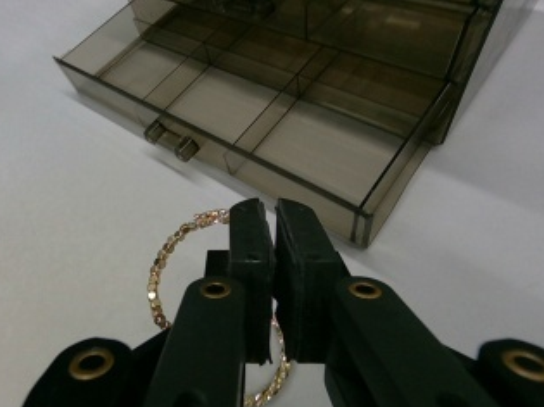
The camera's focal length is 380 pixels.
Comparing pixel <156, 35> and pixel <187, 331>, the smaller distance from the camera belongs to pixel <187, 331>.
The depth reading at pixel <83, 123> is 24cm.
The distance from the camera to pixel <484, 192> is 18cm.
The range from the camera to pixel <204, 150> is 20cm.
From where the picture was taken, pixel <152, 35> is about 27cm away.
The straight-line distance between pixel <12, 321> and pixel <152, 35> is 21cm.
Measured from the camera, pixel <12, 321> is 17cm away.
